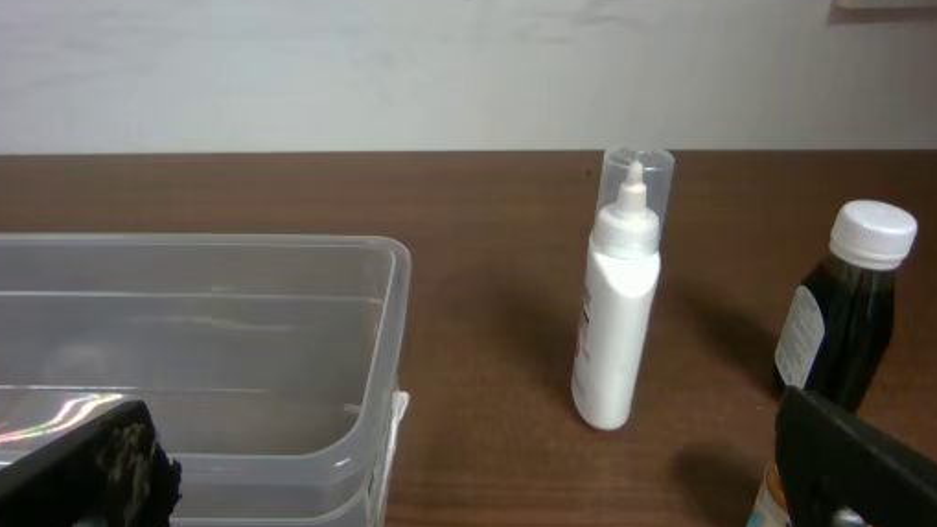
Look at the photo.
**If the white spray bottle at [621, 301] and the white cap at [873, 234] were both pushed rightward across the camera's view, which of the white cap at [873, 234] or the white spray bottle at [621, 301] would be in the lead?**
the white cap

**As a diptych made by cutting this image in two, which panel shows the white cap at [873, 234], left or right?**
right

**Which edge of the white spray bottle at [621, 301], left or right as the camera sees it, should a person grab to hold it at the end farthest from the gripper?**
right

